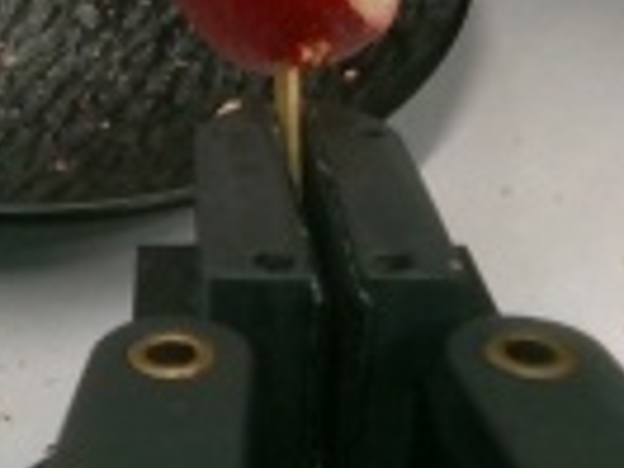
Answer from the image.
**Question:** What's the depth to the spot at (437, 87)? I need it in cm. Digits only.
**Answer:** 24.2

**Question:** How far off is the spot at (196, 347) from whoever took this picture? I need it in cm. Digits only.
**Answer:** 7.3

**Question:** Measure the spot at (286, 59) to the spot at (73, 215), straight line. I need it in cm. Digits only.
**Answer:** 9.0

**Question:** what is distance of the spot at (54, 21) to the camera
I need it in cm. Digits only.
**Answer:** 22.1

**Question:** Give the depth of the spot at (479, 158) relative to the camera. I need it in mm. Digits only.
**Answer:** 230

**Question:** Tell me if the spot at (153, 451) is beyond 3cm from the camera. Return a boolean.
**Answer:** True

